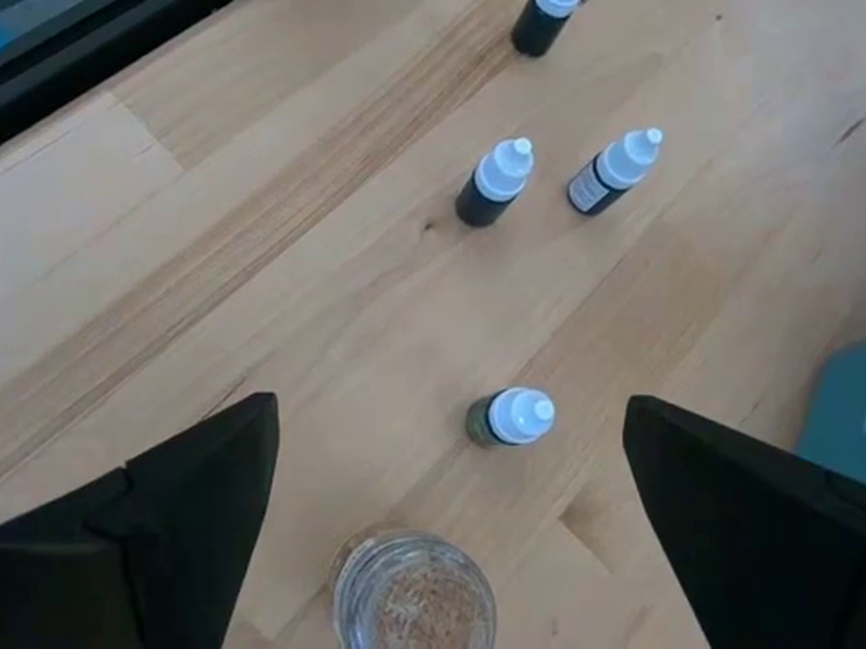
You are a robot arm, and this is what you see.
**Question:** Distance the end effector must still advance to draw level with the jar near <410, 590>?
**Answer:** 15 mm

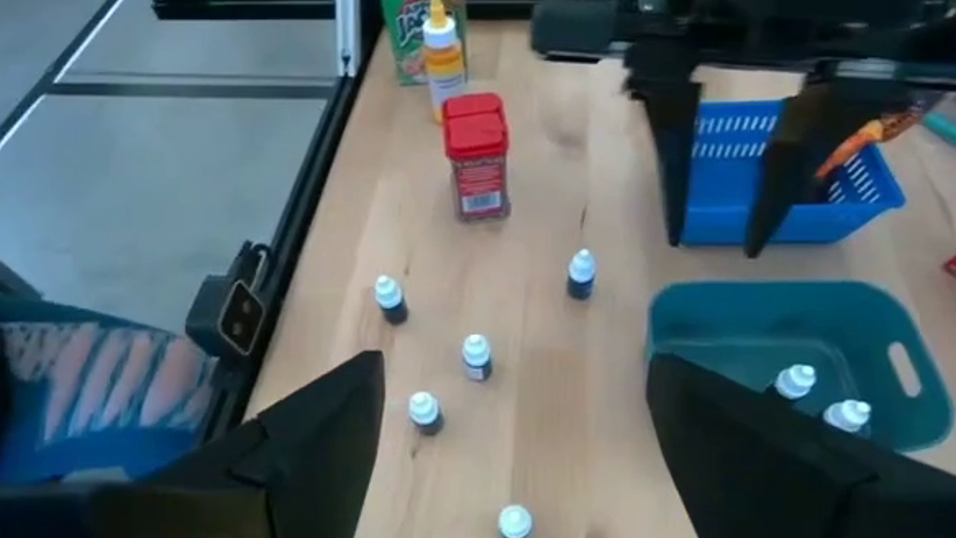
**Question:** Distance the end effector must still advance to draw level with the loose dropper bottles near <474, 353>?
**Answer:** 212 mm

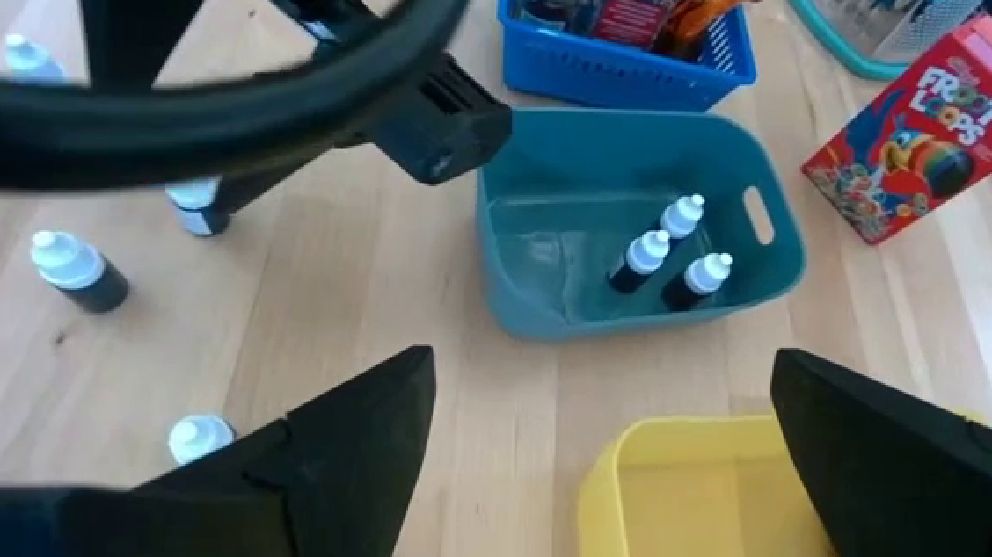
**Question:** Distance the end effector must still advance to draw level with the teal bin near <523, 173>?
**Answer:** 200 mm

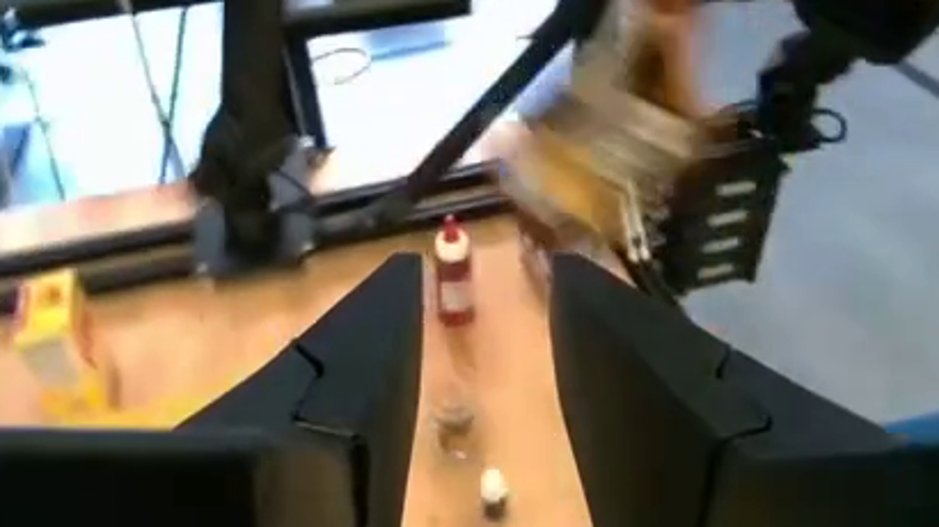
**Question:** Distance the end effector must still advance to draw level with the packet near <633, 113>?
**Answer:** 95 mm

